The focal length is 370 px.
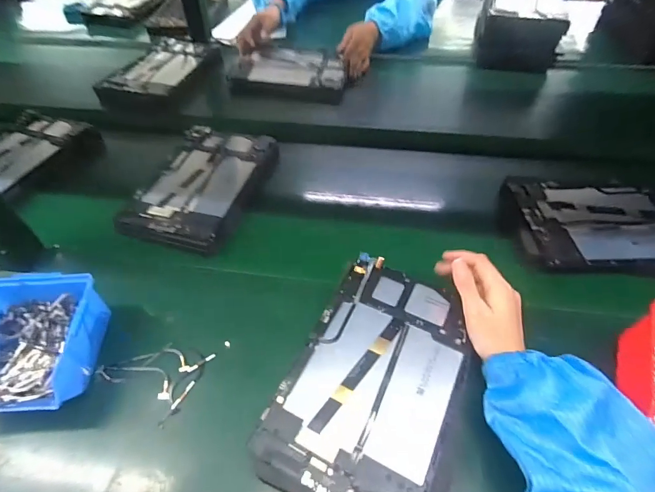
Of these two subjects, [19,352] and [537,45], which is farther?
[537,45]

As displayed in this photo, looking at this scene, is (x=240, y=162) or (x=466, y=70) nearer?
(x=240, y=162)

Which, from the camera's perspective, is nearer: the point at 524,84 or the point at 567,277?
the point at 567,277

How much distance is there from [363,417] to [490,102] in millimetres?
826

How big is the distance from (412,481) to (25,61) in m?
1.813

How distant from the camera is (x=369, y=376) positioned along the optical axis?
359mm

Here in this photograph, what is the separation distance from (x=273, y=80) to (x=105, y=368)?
60.9 centimetres

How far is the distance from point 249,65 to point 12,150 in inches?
18.30

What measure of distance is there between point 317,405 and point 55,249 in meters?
0.422

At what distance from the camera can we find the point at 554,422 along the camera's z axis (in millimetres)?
294

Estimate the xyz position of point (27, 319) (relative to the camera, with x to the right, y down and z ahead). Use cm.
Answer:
(-32.3, 8.0, 38.4)

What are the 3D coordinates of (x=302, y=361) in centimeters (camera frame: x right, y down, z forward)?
(-2.6, 11.6, 37.0)

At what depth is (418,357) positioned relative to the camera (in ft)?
1.236

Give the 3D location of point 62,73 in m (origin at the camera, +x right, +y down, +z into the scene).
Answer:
(-1.023, -0.661, 1.431)

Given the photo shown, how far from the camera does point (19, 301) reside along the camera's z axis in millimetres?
406

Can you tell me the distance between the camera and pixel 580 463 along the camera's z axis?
28.2cm

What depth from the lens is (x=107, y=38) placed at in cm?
109.3

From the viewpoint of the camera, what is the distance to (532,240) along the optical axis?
48.3cm

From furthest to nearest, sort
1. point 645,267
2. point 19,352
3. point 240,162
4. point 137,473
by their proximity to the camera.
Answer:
1. point 240,162
2. point 645,267
3. point 19,352
4. point 137,473

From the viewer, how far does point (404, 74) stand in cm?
91.1

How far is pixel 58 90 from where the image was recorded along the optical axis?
4.862ft

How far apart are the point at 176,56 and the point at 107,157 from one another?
319 millimetres

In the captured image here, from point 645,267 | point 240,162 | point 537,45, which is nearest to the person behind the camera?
point 645,267
